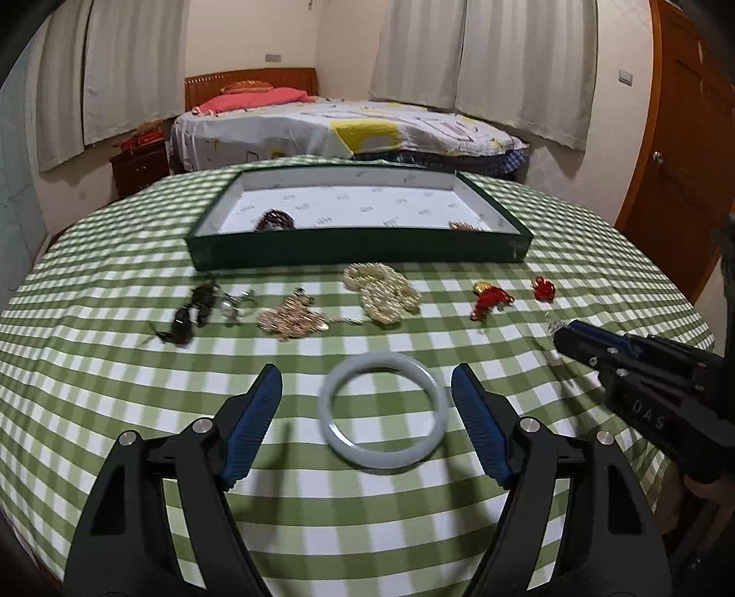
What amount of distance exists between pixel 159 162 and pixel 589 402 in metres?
2.40

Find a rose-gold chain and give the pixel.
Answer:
(289,319)

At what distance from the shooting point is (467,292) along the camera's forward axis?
22.9 centimetres

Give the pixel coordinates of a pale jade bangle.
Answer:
(328, 409)

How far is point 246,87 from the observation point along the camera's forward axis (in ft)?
5.40

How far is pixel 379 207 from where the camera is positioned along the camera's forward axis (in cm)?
34.4

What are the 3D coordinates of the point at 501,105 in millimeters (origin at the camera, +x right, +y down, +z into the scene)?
(818, -1170, 1301)

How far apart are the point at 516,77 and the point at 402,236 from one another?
5.737 feet

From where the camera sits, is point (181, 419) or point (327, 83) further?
point (327, 83)

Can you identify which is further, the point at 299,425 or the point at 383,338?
the point at 383,338

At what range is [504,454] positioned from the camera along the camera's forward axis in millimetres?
64

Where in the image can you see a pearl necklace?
[386,292]

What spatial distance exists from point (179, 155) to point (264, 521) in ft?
7.78

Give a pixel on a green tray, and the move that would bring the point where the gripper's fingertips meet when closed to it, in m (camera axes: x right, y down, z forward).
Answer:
[359,251], offset (-0.007, -0.072, 0.108)

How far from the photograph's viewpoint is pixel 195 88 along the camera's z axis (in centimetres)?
154.7

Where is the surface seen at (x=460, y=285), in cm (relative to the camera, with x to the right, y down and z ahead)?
(8.0, -0.9, 23.5)

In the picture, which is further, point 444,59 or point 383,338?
point 444,59

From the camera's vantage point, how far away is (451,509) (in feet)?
0.33

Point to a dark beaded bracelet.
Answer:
(275, 221)

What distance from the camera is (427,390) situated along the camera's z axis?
0.15 m

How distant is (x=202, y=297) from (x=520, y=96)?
184.3 centimetres

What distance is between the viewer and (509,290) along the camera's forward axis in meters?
0.24
